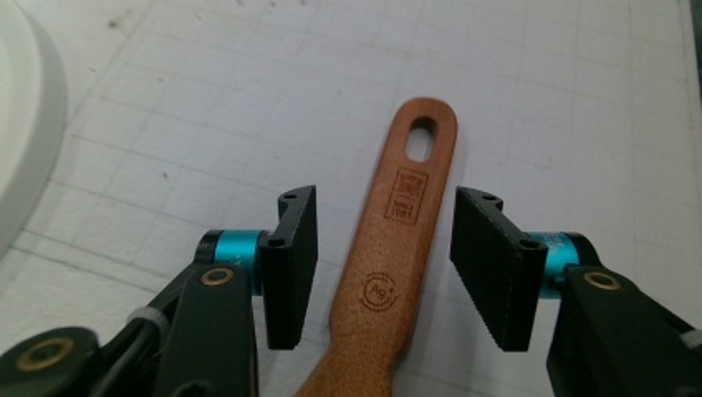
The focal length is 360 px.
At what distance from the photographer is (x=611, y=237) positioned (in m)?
0.128

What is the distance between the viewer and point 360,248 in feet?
0.387

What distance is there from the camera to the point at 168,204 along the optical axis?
5.20 inches

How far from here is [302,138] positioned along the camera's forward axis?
0.143 meters

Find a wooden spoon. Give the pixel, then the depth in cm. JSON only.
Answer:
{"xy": [389, 273], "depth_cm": 11.4}

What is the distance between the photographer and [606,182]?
136 mm

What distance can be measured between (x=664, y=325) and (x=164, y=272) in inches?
5.15

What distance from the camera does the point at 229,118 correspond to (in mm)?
147

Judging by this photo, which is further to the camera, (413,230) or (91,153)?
(91,153)

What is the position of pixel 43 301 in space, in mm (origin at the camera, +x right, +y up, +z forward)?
(-102, -34, 118)

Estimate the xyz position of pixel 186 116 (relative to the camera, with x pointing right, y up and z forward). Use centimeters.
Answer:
(-6.8, 3.3, 14.7)

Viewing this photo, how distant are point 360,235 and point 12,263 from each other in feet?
0.395

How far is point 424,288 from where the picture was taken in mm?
120

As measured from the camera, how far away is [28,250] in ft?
0.410

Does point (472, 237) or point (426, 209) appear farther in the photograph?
point (426, 209)

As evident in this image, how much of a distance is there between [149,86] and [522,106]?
0.518ft

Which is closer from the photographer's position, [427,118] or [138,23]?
[427,118]

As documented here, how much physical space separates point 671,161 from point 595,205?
0.040 metres
